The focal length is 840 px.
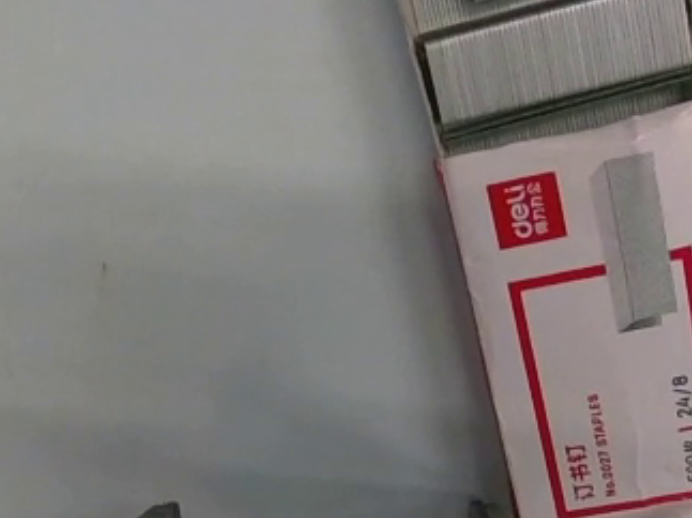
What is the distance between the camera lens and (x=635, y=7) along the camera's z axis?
0.129 m

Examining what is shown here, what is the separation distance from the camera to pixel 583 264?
13.8 cm

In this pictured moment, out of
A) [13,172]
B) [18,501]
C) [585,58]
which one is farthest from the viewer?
[18,501]

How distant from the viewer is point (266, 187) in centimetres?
15.0

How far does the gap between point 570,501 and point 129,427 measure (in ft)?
0.288

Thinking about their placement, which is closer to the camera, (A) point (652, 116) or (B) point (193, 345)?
(A) point (652, 116)

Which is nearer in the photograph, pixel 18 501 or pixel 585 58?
pixel 585 58

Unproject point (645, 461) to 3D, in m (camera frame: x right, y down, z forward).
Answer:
(0.053, 0.036, 0.147)

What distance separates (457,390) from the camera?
15.7 cm

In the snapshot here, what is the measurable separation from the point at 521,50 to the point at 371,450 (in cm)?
8.0

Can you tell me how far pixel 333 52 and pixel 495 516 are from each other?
3.24 inches

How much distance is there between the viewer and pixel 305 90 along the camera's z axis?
0.144 meters

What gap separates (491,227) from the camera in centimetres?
13.7

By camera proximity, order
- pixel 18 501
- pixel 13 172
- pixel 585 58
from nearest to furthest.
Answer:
pixel 585 58 → pixel 13 172 → pixel 18 501

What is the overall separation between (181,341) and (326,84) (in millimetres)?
57

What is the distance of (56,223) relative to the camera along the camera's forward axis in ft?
0.515

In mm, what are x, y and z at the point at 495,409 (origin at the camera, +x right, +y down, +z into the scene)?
(26, 27, 146)

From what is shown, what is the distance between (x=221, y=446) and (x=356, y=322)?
0.130 ft

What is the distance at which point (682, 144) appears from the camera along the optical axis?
131 millimetres

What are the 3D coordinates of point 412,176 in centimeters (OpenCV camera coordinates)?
(1.1, -1.4, 14.6)

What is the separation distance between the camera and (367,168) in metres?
0.147
